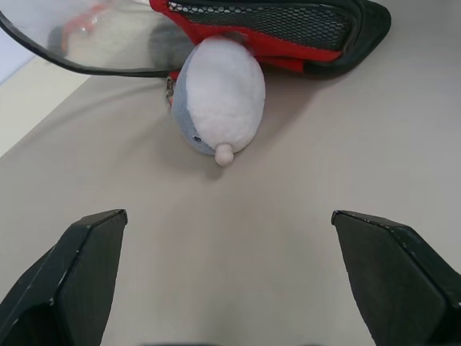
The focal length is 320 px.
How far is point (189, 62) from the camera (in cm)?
21.6
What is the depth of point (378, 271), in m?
0.078
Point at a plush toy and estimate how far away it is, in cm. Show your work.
Pixel: (218, 101)
Edge pixels: (194, 148), (244, 48)
Size in pixels = sqrt((244 - 194)**2 + (148 - 48)**2) = 112 px
True size ~ 7.7 cm
Distance from the camera = focal length * true size / size in pixels = 320 * 7.7 / 112 = 22.0 cm
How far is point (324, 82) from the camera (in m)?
0.254
